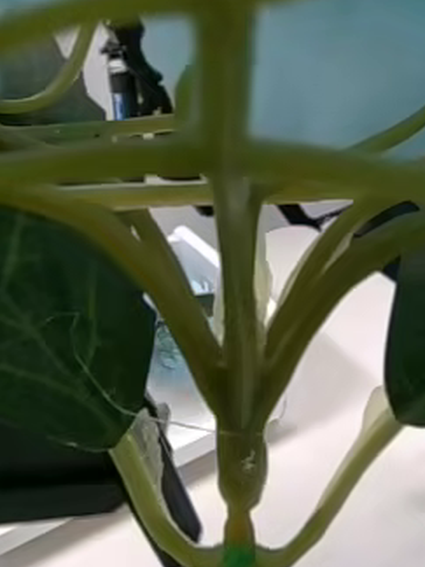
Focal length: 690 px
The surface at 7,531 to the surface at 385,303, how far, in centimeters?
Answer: 48.4
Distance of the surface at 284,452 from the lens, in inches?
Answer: 25.7
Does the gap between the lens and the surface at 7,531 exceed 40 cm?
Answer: yes
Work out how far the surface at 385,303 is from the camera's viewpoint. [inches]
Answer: 32.3
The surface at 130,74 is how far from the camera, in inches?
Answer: 43.6
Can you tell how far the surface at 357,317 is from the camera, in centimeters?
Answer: 80.9
